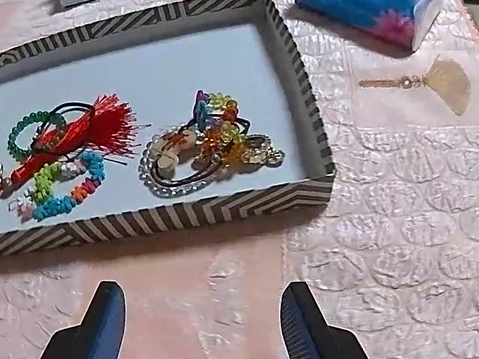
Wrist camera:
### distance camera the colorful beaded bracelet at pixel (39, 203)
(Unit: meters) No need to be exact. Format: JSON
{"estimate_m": 0.32}

